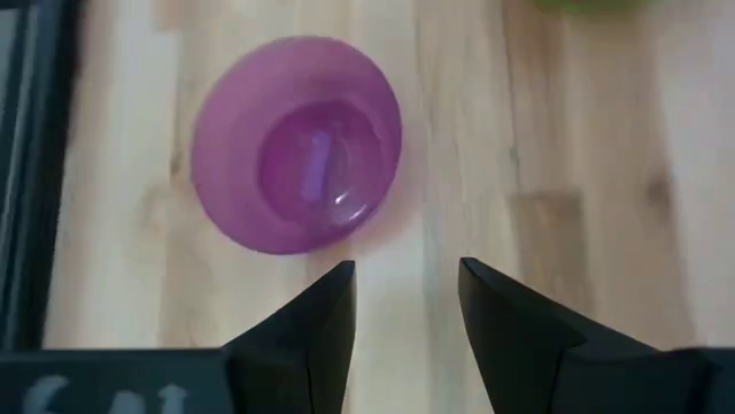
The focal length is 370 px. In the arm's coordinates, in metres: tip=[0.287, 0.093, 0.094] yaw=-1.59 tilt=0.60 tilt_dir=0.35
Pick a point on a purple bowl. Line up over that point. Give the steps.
Purple bowl: at (301, 150)
Going straight down, the gripper lands at: (433, 281)
Offset right in the image ~ -0.080 m
Offset up in the image ~ 0.081 m
Image right, in the arm's axes = (cos(yaw), sin(yaw)) = (cos(-1.59), sin(-1.59)) = (-0.019, -1.000)
Image up, in the arm's axes = (-sin(yaw), cos(yaw)) = (1.000, -0.019)
Move = offset right * image right + offset up * image up = -0.080 * (-0.019, -1.000) + 0.081 * (1.000, -0.019) = (0.083, 0.078) m
New position = tip + move = (0.287, 0.093) + (0.083, 0.078) = (0.370, 0.171) m
Distance to move = sqrt(0.083**2 + 0.078**2) = 0.114 m
Lined up to begin with (within 0.02 m)? 0.114 >= 0.02, so no
